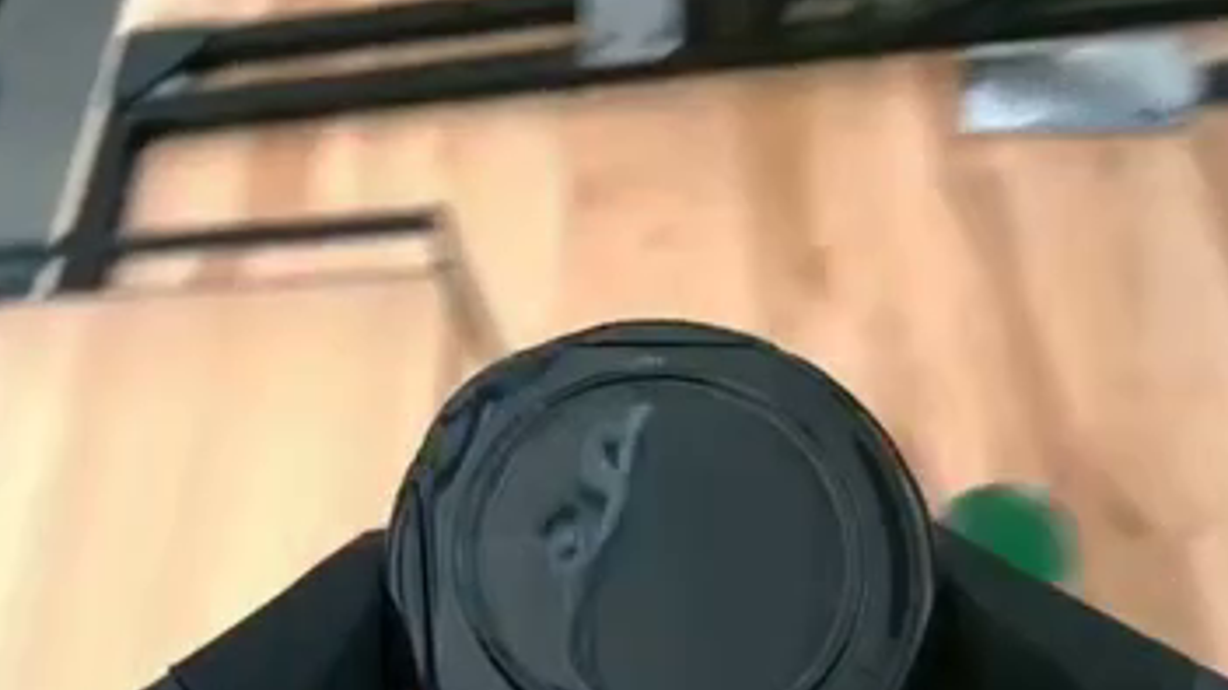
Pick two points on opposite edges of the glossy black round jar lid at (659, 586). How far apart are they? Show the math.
Actual size ~ 4.3 cm
Edges: (385, 554), (927, 619)
Apparent size = sqrt((927 - 385)**2 + (619 - 554)**2) = 546 px
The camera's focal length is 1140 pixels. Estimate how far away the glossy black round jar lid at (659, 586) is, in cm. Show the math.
Distance = focal length * actual size / apparent size = 1140 * 4.3 / 546 = 9.0 cm
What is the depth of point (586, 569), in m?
0.09
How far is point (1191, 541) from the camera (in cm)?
47.2
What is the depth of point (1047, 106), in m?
0.60
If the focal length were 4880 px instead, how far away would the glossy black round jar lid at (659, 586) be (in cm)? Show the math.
Distance = focal length * actual size / apparent size = 4880 * 4.3 / 546 = 38.4 cm
